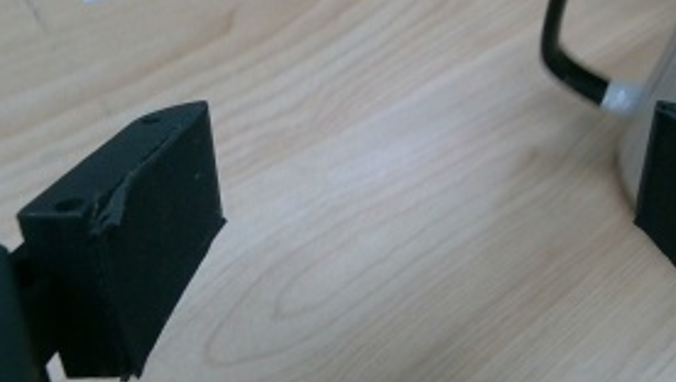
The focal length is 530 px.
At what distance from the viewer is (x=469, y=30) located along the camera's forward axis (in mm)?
221

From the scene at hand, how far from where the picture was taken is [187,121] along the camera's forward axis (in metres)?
0.09

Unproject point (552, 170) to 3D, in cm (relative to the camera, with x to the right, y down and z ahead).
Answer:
(7.6, -0.7, 18.1)

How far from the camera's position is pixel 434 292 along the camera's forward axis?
6.24 inches

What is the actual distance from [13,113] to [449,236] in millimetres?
163

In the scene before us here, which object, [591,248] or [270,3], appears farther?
[270,3]

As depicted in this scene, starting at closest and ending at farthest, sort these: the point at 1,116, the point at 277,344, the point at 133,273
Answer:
the point at 133,273
the point at 277,344
the point at 1,116

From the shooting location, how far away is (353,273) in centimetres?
16.3

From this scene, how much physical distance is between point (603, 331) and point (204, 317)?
11.4cm

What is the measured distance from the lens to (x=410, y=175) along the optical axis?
0.597ft

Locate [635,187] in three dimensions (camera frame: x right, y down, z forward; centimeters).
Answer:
(9.8, -0.1, 16.5)

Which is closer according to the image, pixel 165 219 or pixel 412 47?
pixel 165 219

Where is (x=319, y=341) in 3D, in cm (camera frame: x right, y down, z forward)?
(-0.5, 4.2, 15.3)

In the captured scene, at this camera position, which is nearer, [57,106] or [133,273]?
[133,273]

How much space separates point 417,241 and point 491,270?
24mm

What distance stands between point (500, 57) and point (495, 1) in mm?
38

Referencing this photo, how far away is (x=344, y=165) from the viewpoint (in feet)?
0.61

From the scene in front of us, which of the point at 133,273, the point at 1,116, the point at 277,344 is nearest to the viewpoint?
the point at 133,273

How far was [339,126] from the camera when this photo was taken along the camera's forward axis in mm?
195

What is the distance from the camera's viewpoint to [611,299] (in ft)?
0.51

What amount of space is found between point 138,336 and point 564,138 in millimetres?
162

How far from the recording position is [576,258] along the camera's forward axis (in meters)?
0.16

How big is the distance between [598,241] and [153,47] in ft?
0.61
